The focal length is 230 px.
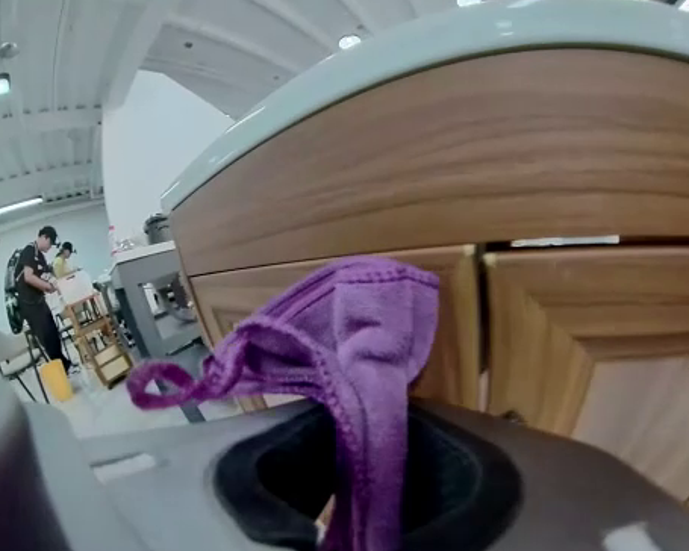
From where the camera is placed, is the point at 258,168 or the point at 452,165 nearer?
the point at 452,165

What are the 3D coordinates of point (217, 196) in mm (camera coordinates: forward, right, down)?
(174, -105, -64)

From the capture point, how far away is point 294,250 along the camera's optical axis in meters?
0.14

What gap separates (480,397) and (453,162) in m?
0.10

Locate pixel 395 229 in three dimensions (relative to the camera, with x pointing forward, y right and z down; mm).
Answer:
(101, 23, -21)

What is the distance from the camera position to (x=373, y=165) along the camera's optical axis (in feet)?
0.32

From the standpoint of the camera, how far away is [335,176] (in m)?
0.11

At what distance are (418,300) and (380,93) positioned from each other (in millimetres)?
92

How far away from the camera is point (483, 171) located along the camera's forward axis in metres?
0.07

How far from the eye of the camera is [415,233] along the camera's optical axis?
0.10 meters

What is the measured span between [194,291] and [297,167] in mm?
204

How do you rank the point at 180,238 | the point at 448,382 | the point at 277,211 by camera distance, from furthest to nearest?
the point at 180,238 → the point at 277,211 → the point at 448,382

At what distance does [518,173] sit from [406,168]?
0.04 meters

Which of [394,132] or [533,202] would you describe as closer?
[533,202]

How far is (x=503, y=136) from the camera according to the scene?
0.06 meters

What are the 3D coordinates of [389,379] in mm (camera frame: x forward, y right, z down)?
(80, 16, 39)

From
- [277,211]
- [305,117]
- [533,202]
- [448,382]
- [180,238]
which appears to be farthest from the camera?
[180,238]

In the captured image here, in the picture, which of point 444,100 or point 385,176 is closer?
point 444,100

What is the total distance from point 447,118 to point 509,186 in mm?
36

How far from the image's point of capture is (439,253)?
0.09 meters

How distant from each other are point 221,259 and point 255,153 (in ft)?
0.32

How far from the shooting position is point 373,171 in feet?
0.32

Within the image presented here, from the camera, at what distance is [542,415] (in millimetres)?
66
